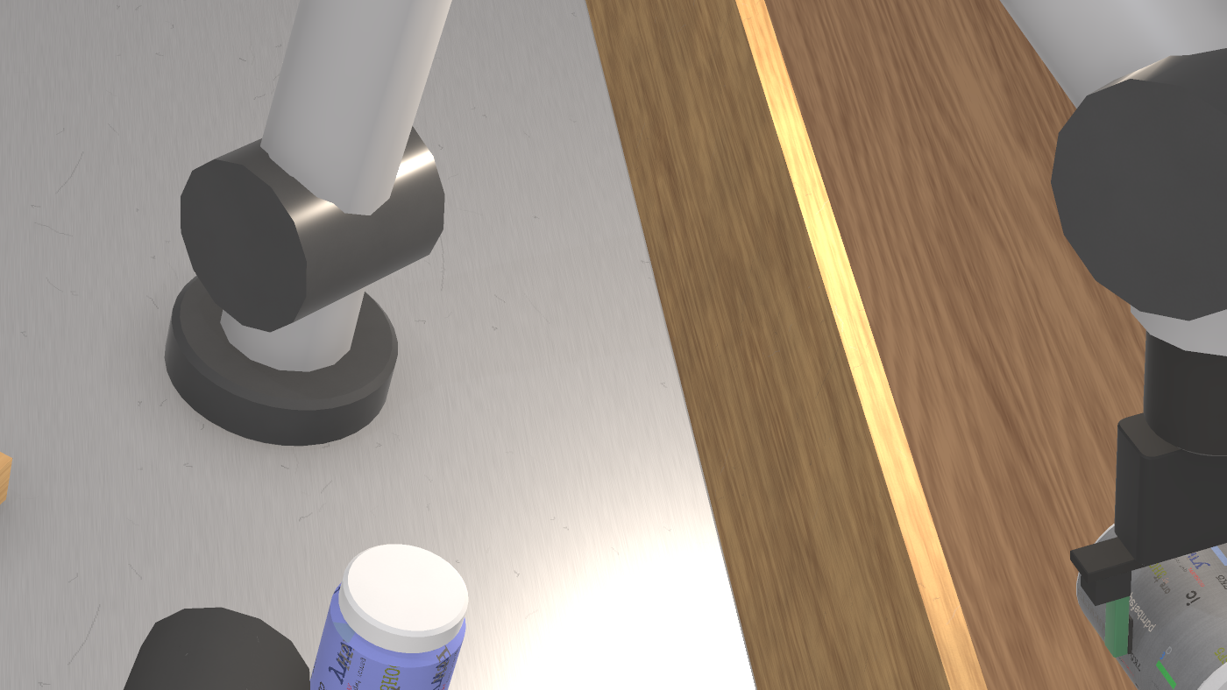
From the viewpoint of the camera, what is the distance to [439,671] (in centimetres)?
140.2

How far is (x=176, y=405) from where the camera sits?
5.454 ft

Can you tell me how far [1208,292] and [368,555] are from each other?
17.62 inches

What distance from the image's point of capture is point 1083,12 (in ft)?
3.82

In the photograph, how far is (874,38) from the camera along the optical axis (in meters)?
3.29

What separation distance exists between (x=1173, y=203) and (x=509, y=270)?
0.74 m

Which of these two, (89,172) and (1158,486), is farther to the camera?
(89,172)

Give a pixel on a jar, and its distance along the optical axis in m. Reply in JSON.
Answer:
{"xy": [393, 623], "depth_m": 1.380}

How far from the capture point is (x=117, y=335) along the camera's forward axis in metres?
1.69

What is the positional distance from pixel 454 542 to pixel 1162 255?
22.97 inches

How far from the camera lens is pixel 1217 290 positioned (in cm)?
114.2

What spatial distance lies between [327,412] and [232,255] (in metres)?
0.11

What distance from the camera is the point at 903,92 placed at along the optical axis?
10.560 feet

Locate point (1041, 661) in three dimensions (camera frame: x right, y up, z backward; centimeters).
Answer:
(37.0, -27.4, -259.7)

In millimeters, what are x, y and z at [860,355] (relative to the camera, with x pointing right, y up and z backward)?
(136, -6, -1654)

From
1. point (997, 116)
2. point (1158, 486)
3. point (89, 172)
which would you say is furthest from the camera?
point (997, 116)

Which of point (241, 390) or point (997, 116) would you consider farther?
point (997, 116)

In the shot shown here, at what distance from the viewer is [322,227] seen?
1571 millimetres
